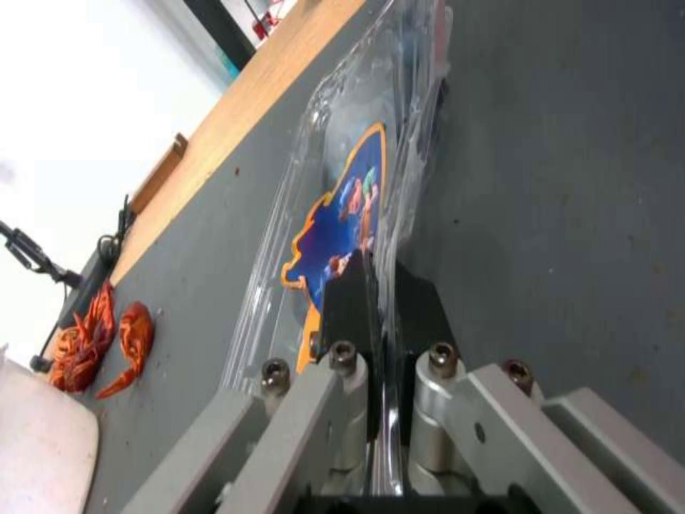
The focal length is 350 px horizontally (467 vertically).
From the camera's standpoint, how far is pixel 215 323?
25.6cm

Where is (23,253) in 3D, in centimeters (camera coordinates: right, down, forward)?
(-56.7, -0.2, 60.9)

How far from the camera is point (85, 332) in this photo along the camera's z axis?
45.3 cm

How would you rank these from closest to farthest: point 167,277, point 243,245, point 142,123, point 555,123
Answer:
point 555,123 → point 243,245 → point 167,277 → point 142,123

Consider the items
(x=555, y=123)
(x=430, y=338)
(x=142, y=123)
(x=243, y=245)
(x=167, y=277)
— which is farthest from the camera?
(x=142, y=123)

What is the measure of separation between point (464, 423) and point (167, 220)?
0.51 meters

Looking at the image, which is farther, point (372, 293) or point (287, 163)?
point (287, 163)

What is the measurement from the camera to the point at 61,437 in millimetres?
277

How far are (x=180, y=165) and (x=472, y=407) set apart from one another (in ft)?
2.05

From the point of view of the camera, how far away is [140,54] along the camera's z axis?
0.60 metres

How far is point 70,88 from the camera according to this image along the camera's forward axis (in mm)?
565

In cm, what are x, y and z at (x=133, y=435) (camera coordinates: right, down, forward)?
(-16.4, 10.6, 26.9)

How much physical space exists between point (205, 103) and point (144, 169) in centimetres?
15.3

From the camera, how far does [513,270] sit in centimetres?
12.1

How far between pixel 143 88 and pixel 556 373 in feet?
2.21

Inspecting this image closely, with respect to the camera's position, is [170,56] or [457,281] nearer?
[457,281]

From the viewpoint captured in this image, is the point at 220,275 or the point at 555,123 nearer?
the point at 555,123

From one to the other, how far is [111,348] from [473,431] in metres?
0.46

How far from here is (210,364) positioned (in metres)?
0.23

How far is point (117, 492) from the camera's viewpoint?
24.7 cm

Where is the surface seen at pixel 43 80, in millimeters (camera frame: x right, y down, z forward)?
(-494, -216, 565)

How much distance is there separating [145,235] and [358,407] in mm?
562

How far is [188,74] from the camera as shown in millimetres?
681
